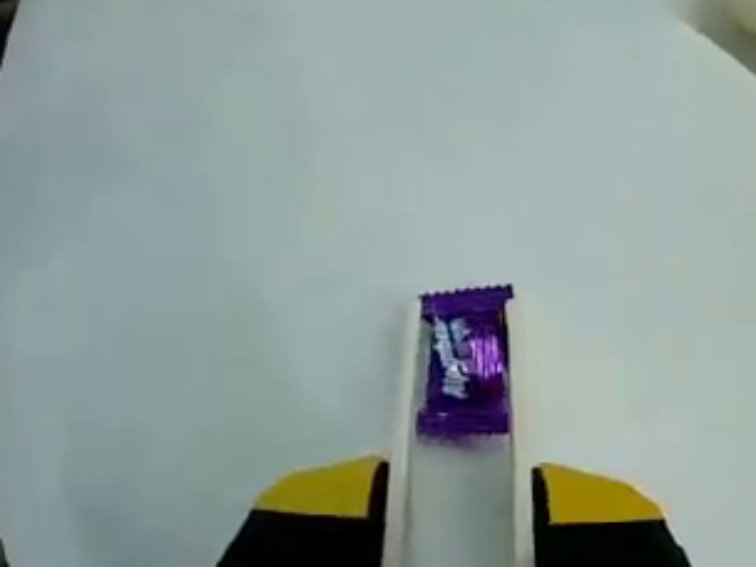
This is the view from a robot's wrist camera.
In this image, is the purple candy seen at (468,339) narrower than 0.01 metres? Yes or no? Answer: No
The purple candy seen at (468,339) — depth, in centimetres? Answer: About 13.4 centimetres
